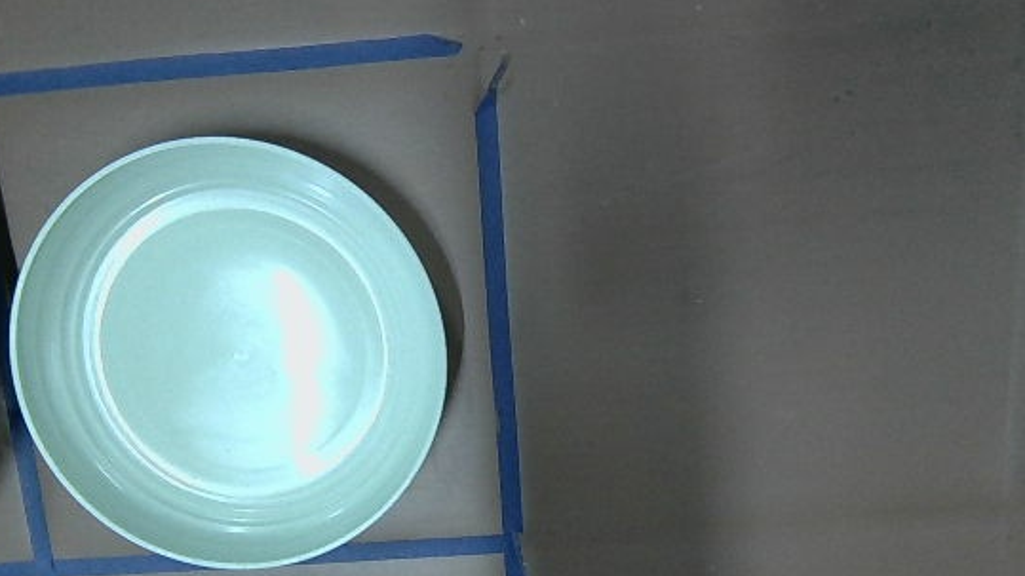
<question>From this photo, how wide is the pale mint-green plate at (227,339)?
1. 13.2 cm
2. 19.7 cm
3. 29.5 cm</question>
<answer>2. 19.7 cm</answer>
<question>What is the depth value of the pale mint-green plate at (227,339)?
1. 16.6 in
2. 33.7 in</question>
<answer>1. 16.6 in</answer>
